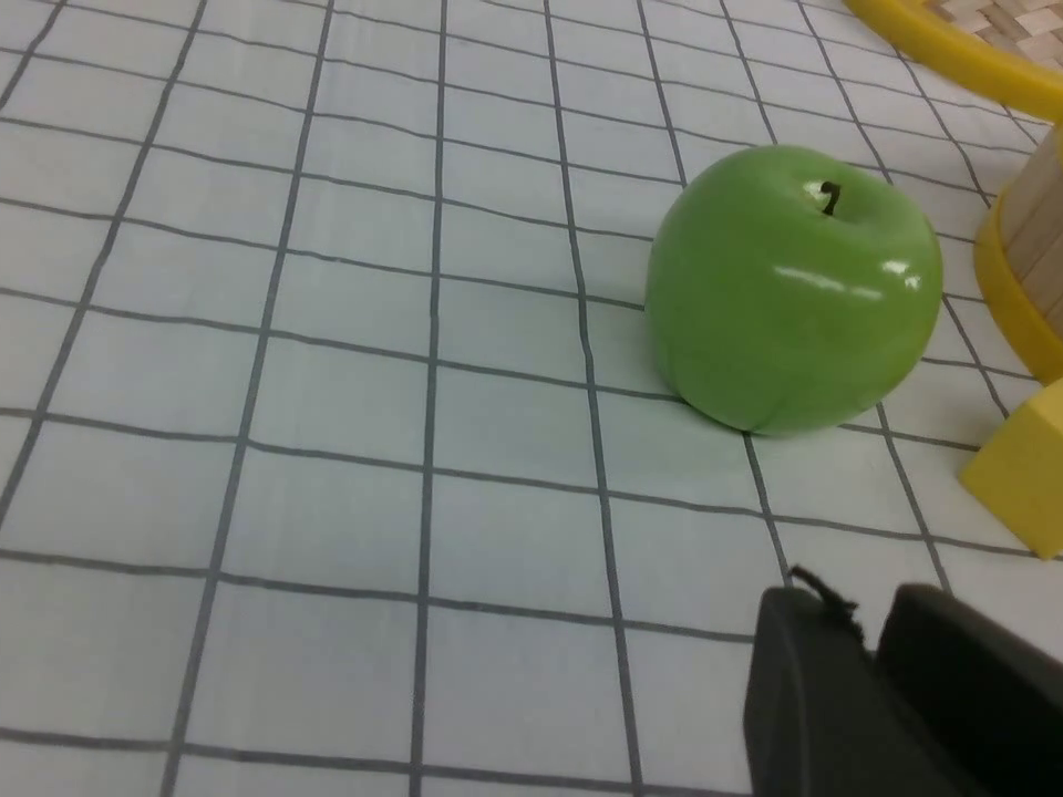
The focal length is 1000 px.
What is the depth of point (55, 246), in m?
0.286
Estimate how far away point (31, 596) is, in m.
0.213
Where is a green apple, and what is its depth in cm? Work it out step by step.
Position in the image: (794, 291)
Endpoints: (660, 230), (917, 359)
Span in the image = sqrt((917 - 660)**2 + (359 - 230)**2) = 288 px
Physical span ~ 7.7 cm
Depth = focal length * physical span / span in the image = 1000 * 7.7 / 288 = 26.7 cm
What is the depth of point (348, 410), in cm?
26.9
